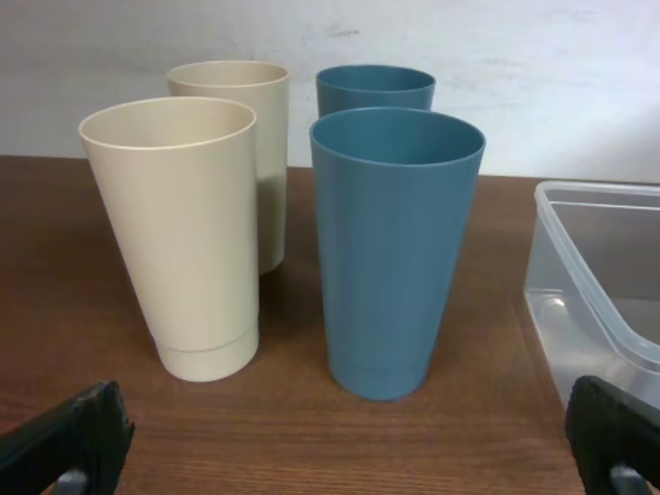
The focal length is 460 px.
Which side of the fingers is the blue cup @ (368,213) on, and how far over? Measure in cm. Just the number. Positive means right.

0.8

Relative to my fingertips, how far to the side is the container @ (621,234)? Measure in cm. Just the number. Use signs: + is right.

21.4

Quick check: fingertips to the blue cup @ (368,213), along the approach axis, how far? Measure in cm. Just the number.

13.0

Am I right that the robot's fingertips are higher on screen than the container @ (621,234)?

no

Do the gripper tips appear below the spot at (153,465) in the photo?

no

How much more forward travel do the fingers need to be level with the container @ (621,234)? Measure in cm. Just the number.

25.9

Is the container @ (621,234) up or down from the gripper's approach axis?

down

